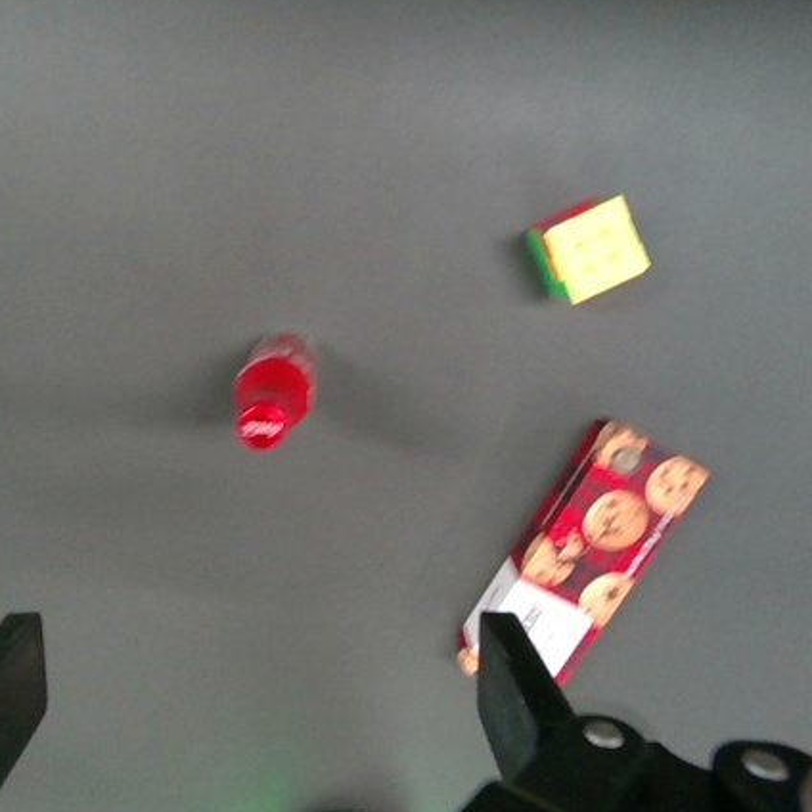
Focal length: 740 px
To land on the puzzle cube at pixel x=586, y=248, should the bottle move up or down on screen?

up

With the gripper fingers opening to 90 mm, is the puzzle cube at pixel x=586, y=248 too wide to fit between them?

no

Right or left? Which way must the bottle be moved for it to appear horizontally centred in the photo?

right

